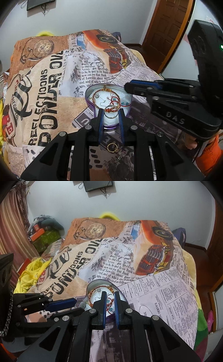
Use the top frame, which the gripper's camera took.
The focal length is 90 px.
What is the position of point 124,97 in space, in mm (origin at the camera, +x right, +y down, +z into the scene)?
(26, 15, 181)

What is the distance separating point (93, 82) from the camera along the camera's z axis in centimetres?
22.1

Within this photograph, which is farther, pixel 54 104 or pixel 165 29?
pixel 165 29

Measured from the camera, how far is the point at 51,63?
199 millimetres

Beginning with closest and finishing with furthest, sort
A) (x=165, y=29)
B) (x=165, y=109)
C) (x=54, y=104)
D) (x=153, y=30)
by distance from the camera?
(x=165, y=109)
(x=54, y=104)
(x=165, y=29)
(x=153, y=30)

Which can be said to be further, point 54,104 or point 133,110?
point 133,110

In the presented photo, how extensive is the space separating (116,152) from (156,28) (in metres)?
2.086

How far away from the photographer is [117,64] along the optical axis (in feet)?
0.985

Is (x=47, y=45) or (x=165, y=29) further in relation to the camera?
(x=165, y=29)

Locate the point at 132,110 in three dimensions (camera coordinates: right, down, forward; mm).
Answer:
(48, 48, 188)

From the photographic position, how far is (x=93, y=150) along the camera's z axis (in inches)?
4.60

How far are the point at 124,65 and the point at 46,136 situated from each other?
30.5 centimetres

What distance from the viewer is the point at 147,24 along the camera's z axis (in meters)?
1.418

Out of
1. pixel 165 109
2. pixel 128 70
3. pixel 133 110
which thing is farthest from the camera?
pixel 128 70

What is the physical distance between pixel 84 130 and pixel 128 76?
218 millimetres

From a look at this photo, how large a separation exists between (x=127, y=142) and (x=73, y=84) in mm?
173

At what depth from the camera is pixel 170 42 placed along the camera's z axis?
119.3 cm

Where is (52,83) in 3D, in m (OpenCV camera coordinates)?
(-0.152, -0.017, 0.183)

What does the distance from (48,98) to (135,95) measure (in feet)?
0.679

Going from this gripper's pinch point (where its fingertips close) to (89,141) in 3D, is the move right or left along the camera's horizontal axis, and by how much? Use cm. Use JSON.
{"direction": "left", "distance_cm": 1.9}

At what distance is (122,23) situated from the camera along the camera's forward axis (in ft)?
4.031

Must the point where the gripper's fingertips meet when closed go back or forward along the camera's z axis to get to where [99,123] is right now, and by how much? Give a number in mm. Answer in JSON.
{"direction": "back", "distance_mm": 43}

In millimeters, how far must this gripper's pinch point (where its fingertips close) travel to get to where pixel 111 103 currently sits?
42

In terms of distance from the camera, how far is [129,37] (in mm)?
1600

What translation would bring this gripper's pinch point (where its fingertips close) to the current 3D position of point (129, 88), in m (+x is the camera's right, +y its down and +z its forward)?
(0.028, -0.037, 0.004)

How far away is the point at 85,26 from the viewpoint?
96.4cm

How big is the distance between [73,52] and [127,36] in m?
1.706
